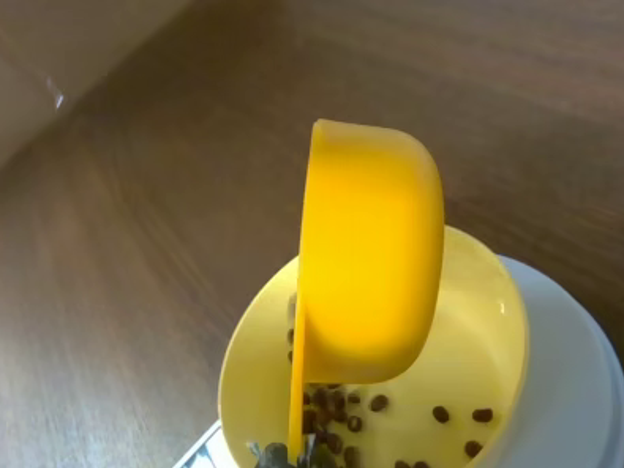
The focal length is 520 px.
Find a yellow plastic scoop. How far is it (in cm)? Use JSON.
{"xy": [370, 242], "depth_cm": 10.9}
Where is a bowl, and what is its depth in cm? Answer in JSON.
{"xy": [462, 378], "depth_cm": 20.6}
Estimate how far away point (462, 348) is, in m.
0.21
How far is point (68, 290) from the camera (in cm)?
48.8
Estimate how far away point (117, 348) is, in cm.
39.9
